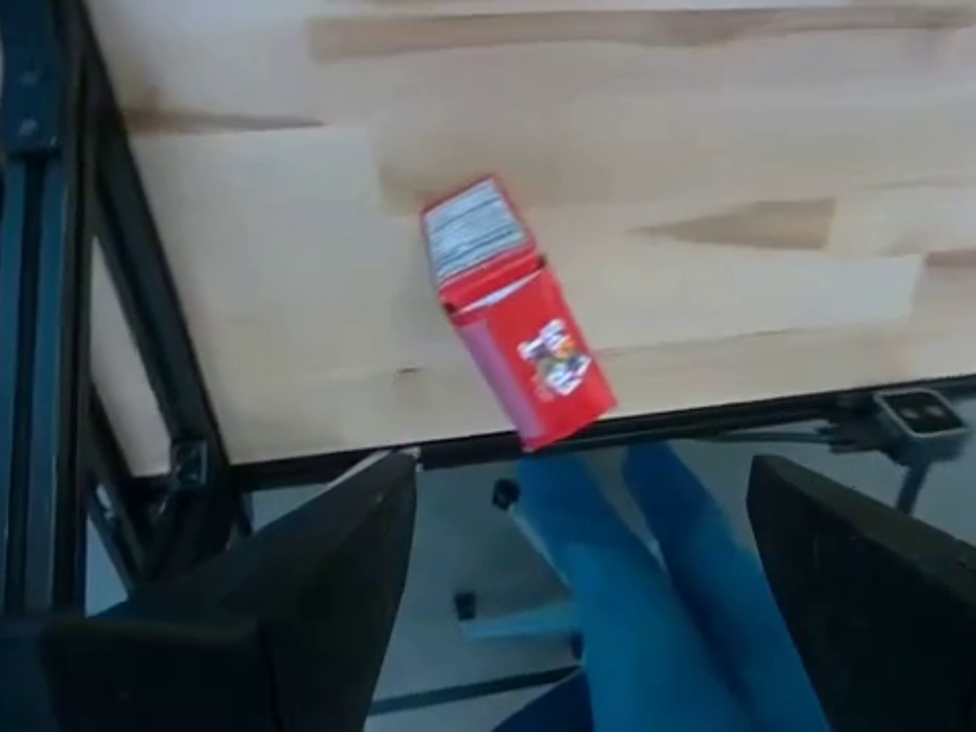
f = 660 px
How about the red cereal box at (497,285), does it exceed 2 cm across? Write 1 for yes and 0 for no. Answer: 1
